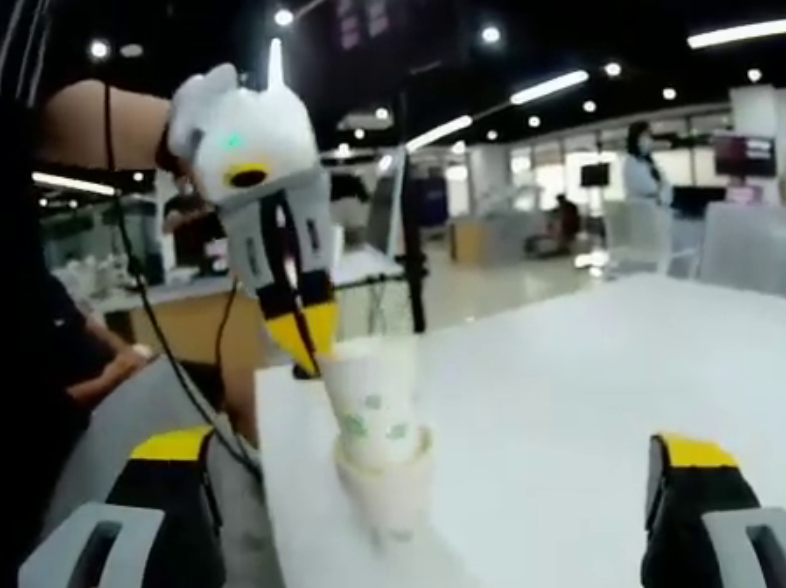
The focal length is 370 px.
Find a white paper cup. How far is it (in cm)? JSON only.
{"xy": [370, 371], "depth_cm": 20.7}
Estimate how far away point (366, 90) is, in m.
0.716
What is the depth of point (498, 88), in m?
4.874
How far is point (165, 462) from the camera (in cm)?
7.1
